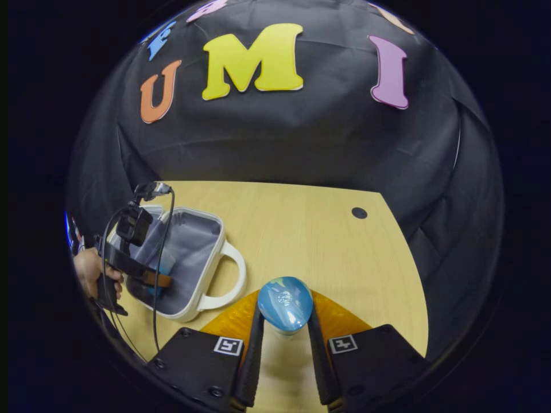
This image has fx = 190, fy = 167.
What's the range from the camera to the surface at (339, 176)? 69.1 centimeters.
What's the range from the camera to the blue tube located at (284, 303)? 10.3 centimeters.
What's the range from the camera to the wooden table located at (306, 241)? 46.0 centimeters.
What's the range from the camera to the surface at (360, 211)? 56.0 centimeters.
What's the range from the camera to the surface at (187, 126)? 61.5 centimeters.
